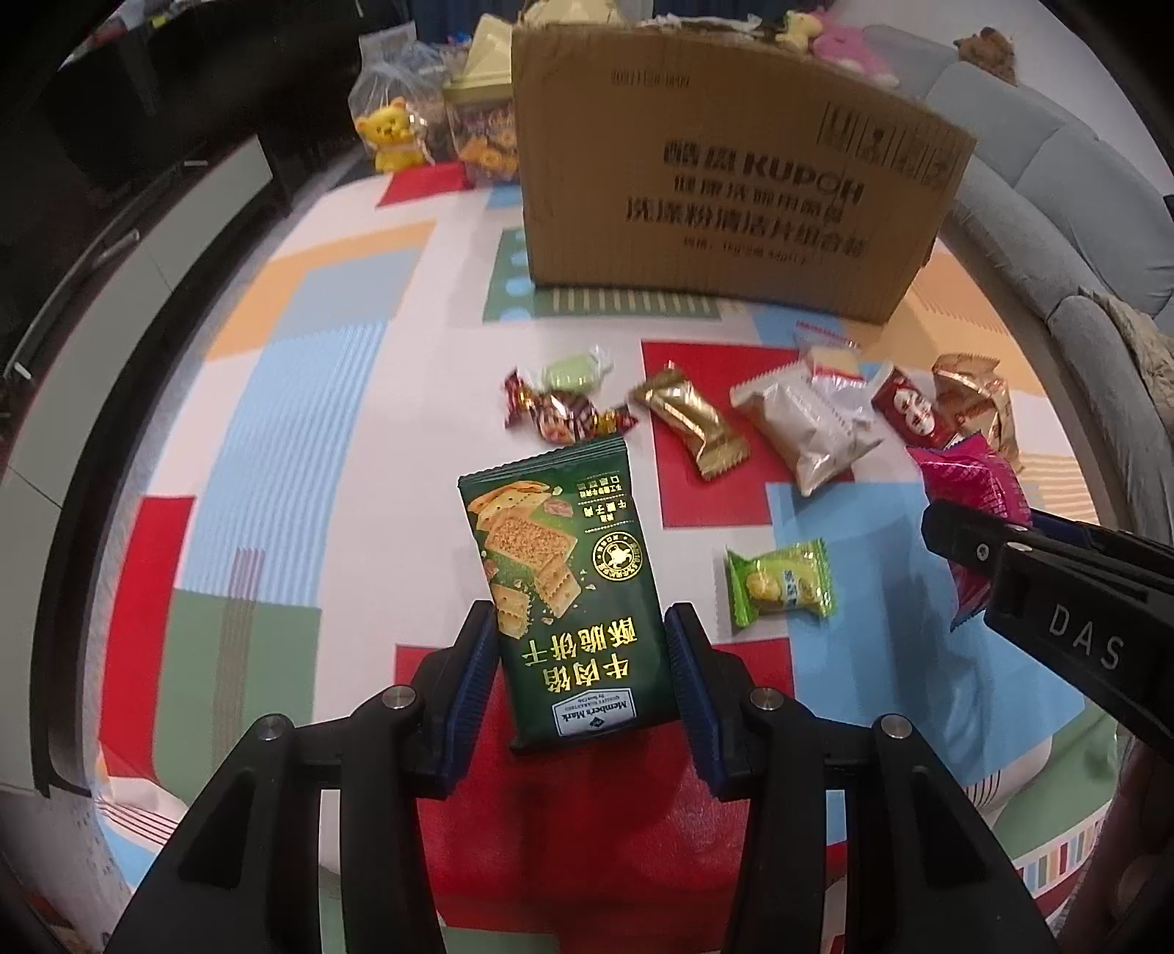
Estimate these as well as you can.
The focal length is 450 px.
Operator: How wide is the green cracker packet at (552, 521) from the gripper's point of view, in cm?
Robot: 4.2 cm
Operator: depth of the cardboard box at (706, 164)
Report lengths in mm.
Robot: 159 mm
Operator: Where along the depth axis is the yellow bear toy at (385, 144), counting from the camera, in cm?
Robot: 32.3 cm
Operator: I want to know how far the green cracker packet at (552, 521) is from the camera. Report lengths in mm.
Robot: 125 mm
